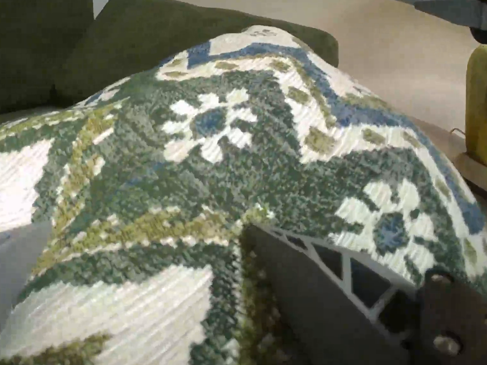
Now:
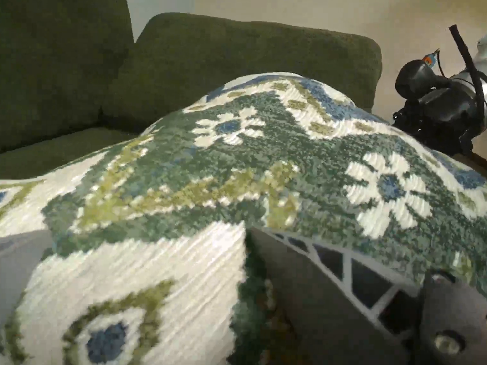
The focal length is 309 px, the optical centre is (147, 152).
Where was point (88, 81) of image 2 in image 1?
[42, 58]
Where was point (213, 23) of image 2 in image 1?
[174, 7]
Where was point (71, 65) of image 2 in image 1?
[24, 40]
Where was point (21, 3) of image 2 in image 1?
out of view
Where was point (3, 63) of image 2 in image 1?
out of view
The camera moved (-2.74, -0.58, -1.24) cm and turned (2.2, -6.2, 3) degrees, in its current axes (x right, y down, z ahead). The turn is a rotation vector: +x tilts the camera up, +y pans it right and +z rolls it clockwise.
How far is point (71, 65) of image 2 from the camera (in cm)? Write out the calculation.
Match in image 1: (24, 40)
Lens distortion: too large to triangulate
Depth by eye ≈ 59.9 cm
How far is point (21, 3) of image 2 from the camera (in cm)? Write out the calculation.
Match in image 1: out of view, so can't triangulate
Depth by eye ≈ 51.6 cm
